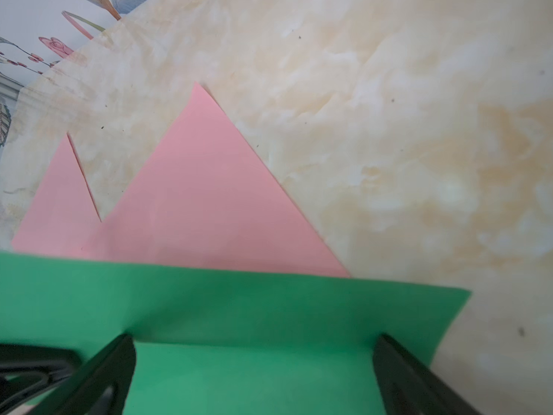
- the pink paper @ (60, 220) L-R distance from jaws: Left 229 millimetres
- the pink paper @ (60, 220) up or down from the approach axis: Down
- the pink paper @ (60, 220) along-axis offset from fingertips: 191 millimetres
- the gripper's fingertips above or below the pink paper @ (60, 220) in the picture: Below
